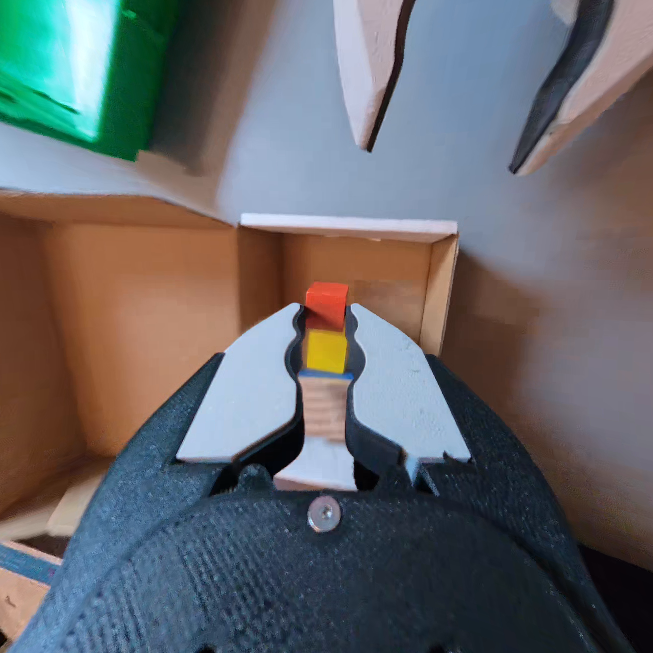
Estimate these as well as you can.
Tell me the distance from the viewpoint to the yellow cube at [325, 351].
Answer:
18 cm
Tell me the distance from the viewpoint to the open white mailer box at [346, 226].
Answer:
13 cm
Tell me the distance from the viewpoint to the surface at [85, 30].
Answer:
18 cm
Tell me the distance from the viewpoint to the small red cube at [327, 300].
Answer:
13 cm
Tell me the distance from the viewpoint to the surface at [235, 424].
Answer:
7 cm
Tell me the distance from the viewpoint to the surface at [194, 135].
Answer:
18 cm
